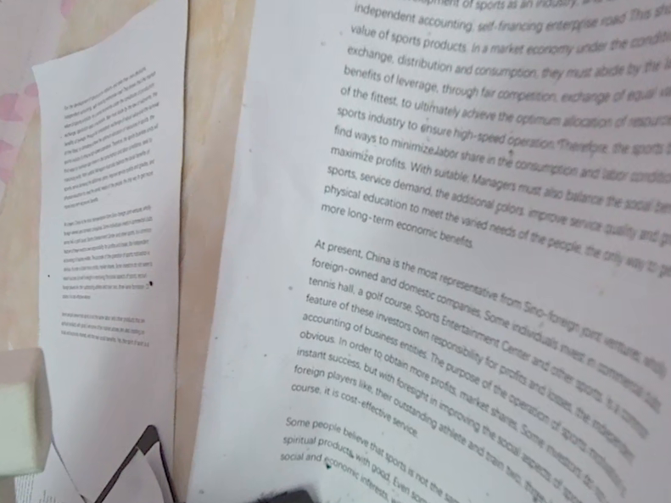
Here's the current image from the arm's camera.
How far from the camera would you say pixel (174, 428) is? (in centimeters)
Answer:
Somewhere near 30.7 centimeters.
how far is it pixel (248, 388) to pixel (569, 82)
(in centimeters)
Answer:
I'd say 17.5 centimeters.
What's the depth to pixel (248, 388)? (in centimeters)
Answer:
Close to 25.7 centimeters.
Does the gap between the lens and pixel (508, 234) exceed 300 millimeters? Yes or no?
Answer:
no
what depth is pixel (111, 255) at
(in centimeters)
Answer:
It's 38.4 centimeters away.
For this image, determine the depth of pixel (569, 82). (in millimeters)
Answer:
The camera is 166 millimeters from pixel (569, 82).
